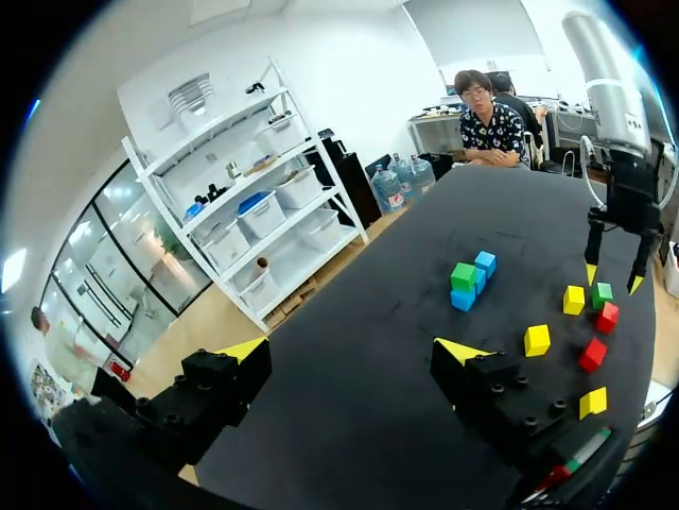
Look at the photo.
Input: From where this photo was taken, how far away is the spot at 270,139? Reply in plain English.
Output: Seen from the camera, the spot at 270,139 lies at a depth of 1.24 meters.
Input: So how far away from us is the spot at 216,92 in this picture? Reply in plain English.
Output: The spot at 216,92 lies at roughly 1.03 meters from the camera.
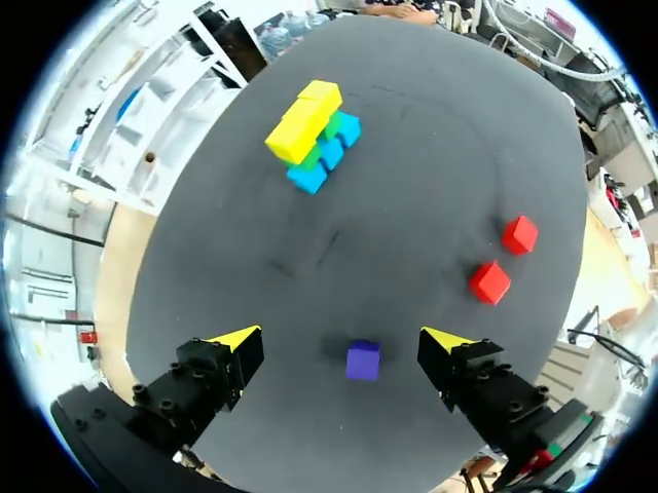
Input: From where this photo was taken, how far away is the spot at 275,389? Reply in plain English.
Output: Seen from the camera, the spot at 275,389 lies at a depth of 0.22 meters.
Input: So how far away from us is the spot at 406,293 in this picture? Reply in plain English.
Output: The spot at 406,293 lies at roughly 0.21 meters from the camera.
